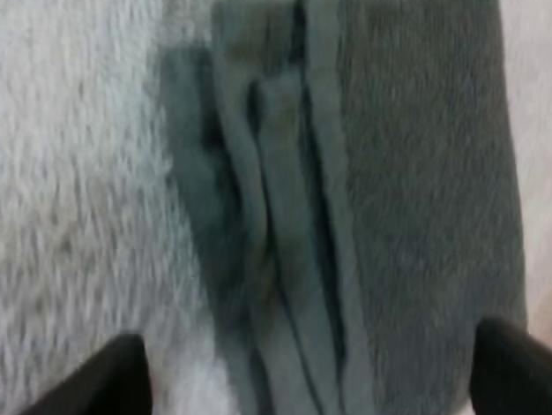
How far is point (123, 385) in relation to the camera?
7.2cm

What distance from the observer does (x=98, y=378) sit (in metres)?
0.067

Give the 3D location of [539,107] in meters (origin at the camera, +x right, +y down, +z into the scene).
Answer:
(0.116, -0.044, 0.236)

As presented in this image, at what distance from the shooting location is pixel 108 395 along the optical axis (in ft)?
0.223

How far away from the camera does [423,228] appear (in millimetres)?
170

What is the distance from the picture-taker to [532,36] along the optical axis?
0.230 meters

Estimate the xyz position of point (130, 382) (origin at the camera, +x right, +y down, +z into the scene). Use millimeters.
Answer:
(-20, 24, 74)

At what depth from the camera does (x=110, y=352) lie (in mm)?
75

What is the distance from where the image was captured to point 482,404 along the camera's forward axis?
79mm

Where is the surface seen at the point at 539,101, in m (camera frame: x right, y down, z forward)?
(0.116, -0.046, 0.236)

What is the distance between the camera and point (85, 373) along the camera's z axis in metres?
0.069

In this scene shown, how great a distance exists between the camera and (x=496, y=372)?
0.237 feet
